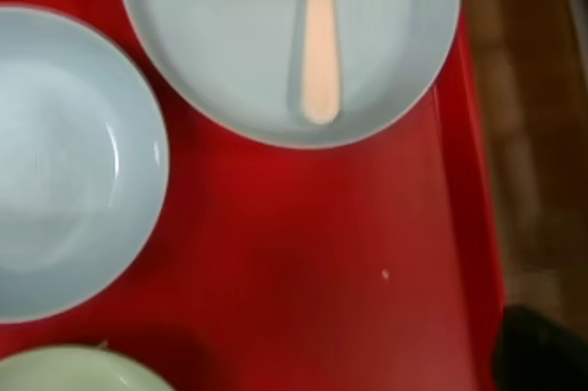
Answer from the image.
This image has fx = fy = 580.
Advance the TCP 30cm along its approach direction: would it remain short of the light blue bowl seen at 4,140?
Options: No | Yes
No
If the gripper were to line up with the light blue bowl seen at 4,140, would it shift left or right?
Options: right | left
left
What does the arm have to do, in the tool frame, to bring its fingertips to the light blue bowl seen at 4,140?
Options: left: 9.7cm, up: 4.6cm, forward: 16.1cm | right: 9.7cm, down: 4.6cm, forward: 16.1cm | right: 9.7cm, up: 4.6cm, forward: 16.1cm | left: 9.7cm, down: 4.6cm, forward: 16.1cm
left: 9.7cm, down: 4.6cm, forward: 16.1cm
